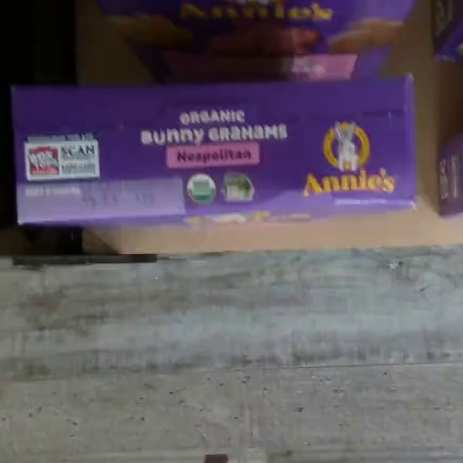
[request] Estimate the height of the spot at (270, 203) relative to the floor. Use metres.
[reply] around 0.271 metres
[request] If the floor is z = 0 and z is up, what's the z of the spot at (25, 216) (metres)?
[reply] around 0.276 metres
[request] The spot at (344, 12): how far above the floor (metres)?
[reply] around 0.218 metres
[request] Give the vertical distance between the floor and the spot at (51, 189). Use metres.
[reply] around 0.276 metres
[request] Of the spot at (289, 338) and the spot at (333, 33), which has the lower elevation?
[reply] the spot at (289, 338)
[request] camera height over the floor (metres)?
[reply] around 0.486 metres
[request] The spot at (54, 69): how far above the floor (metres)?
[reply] around 0.111 metres
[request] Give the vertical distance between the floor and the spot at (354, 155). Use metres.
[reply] around 0.274 metres
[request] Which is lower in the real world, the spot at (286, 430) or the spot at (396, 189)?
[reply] the spot at (286, 430)
